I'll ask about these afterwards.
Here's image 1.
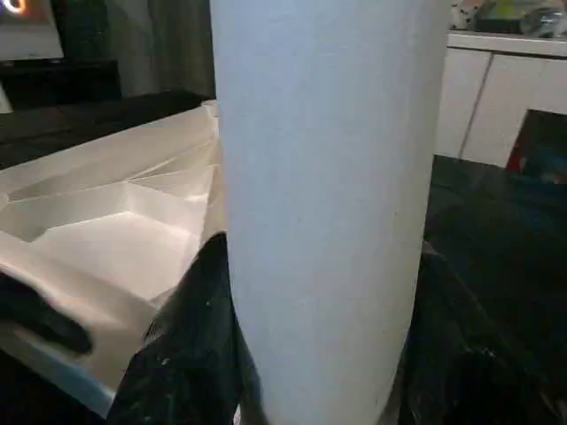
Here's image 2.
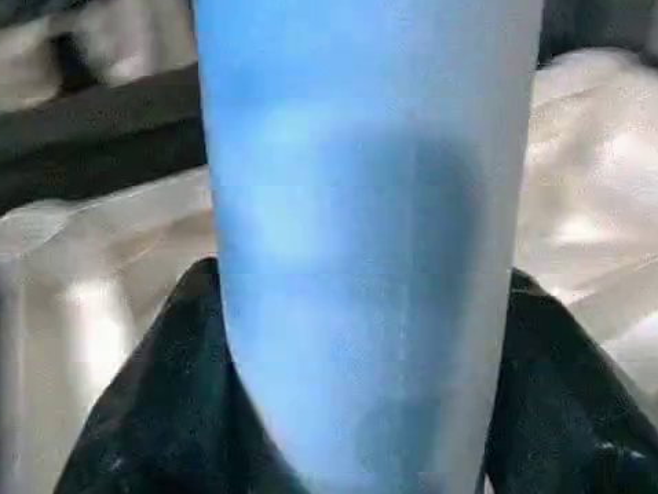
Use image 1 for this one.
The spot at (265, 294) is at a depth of 2.6 inches.
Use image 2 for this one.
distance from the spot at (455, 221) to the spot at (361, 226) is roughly 0.4 inches
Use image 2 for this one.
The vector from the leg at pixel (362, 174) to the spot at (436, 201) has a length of 0.4 inches.
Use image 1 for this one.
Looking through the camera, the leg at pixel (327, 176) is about 2.2 inches away.
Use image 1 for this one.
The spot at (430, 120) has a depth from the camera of 2.4 inches.
